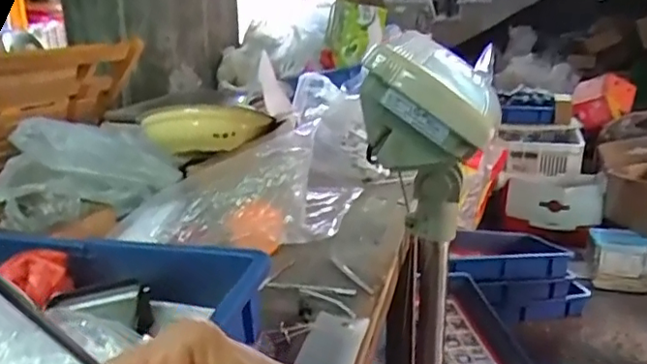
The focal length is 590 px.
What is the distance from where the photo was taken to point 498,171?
105.16 inches

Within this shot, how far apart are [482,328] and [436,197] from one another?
1054 millimetres

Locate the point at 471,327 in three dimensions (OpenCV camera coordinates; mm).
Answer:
(422, 416, 1697)

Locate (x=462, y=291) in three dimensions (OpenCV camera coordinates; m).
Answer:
(0.406, 0.321, 1.735)

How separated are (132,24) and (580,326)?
1725 millimetres

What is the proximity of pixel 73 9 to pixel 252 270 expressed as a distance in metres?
1.705

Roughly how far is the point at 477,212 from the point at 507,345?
949 millimetres

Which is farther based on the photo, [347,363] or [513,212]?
[513,212]

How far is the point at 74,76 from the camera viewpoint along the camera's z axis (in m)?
1.596

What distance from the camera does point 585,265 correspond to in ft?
7.230

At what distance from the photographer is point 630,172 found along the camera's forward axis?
7.405 ft

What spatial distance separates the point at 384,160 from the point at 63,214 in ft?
1.376

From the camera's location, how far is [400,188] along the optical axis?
101.3cm

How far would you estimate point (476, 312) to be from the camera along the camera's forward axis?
1.742 metres

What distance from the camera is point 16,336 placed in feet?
1.510

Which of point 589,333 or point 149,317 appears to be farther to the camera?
point 589,333

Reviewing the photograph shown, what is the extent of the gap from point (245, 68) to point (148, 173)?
126.1cm

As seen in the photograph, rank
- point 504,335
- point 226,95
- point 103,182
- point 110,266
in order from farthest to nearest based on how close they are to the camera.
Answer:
point 226,95, point 504,335, point 103,182, point 110,266

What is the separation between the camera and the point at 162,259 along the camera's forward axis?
2.011 feet

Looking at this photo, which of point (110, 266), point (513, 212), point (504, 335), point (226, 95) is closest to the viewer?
point (110, 266)

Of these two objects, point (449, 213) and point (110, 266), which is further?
point (449, 213)

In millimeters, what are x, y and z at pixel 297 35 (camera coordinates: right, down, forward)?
(-104, -596, 2415)

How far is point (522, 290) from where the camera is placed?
6.092 feet
